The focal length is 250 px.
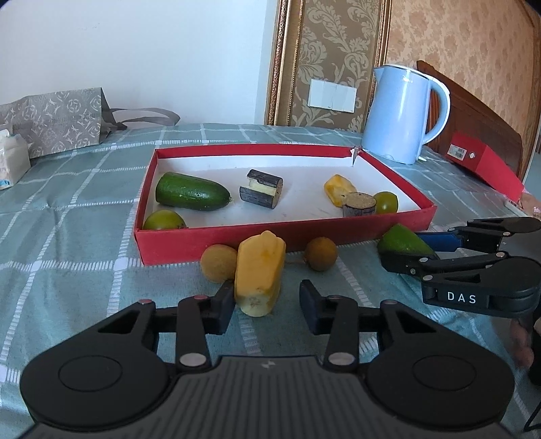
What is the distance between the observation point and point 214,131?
0.515 metres

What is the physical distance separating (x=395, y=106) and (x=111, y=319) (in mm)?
618

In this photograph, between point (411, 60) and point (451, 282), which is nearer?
point (451, 282)

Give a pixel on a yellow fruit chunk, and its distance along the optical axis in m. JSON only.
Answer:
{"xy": [259, 274], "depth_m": 0.139}

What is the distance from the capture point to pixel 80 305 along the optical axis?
0.135 m

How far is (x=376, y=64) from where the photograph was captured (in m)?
0.677

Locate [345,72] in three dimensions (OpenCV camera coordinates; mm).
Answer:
(248, -487, 677)

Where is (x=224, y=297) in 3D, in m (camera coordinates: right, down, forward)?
(-0.020, 0.033, 0.110)

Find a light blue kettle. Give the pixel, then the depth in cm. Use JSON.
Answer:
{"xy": [402, 114], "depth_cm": 48.1}

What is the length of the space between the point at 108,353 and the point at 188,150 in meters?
0.301

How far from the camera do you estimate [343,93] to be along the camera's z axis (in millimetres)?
714

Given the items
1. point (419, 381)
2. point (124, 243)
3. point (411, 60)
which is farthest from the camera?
point (411, 60)

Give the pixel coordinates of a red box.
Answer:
[484, 162]

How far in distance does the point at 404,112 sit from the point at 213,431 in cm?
62.4

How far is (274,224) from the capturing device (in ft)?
0.611

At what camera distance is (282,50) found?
581mm

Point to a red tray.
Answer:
(234, 242)

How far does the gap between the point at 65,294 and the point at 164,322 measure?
0.118 meters

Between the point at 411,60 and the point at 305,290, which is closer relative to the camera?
the point at 305,290

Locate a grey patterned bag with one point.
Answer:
(54, 119)

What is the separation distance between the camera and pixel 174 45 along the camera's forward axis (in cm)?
56.4

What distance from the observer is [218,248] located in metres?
0.172
